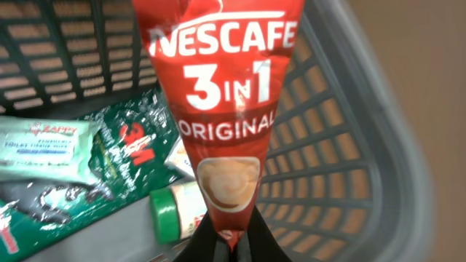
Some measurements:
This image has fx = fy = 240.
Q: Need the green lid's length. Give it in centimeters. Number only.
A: 6
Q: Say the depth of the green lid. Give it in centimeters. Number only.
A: 28
